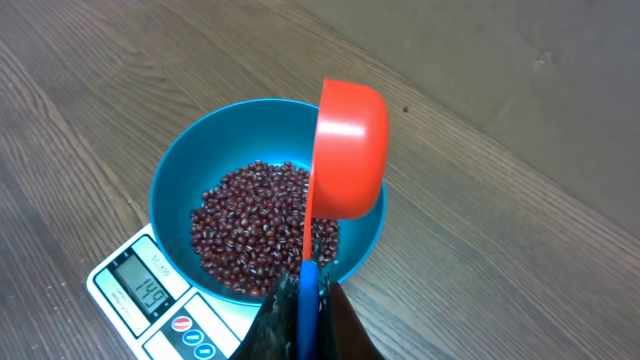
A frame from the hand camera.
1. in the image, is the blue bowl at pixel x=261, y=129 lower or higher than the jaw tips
Higher
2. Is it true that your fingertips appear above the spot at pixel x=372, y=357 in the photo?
Yes
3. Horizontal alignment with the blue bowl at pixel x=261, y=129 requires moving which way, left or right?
Left
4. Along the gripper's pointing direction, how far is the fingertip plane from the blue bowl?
21.7 centimeters
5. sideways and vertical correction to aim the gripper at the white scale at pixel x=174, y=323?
Left by 11.6 centimeters, down by 14.3 centimeters
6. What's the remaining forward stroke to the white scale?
11.5 centimeters
